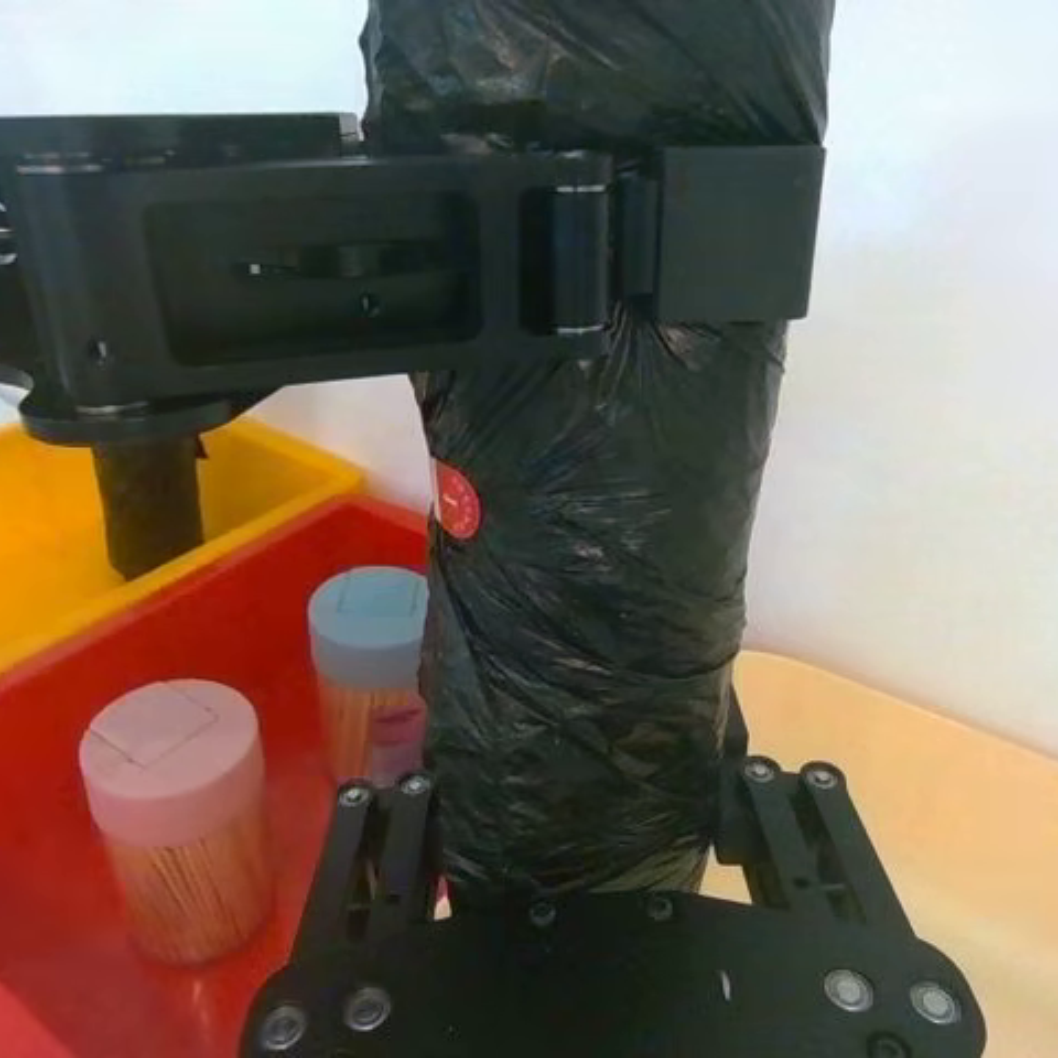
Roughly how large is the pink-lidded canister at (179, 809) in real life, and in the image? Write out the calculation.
Real size ≈ 8.9 cm
Opposite edges: (159, 685), (203, 959)
Size in pixels = √((203 - 159)² + (959 - 685)²) = 278 px
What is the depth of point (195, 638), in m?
0.344
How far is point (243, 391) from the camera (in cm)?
7.7
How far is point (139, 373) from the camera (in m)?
0.072
